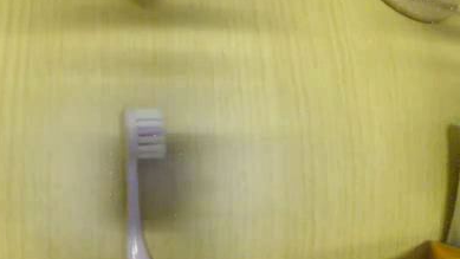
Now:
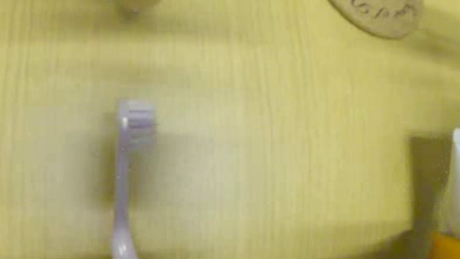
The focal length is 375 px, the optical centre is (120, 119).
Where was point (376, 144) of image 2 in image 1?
[421, 139]
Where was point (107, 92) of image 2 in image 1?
[118, 88]
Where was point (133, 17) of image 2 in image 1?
[146, 0]
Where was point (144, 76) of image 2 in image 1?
[161, 66]
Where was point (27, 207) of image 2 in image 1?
[31, 217]
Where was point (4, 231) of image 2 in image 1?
[5, 243]
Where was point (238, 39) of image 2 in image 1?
[265, 23]
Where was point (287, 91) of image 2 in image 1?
[323, 81]
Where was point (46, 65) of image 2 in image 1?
[51, 57]
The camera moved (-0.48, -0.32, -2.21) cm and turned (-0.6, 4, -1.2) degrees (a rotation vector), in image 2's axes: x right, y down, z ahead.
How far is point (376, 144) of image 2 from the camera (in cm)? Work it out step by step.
In image 1: (421, 139)
Lens distortion: too large to triangulate
Estimated depth ≈ 17.7 cm
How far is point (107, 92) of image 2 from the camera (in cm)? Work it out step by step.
In image 1: (118, 88)
Lens distortion: too large to triangulate
Estimated depth ≈ 17.7 cm
